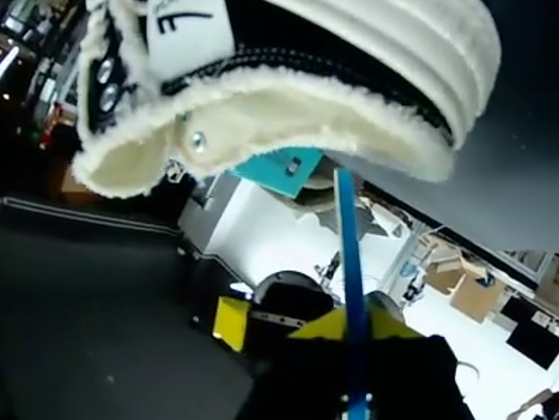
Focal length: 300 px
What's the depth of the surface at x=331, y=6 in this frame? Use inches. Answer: approximately 2.4 in
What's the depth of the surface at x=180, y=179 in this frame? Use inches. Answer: approximately 158.7 in
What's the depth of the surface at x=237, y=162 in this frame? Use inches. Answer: approximately 6.1 in
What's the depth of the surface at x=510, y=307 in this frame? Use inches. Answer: approximately 83.2 in
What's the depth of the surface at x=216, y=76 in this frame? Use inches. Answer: approximately 3.1 in
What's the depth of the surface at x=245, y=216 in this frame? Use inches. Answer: approximately 165.3 in
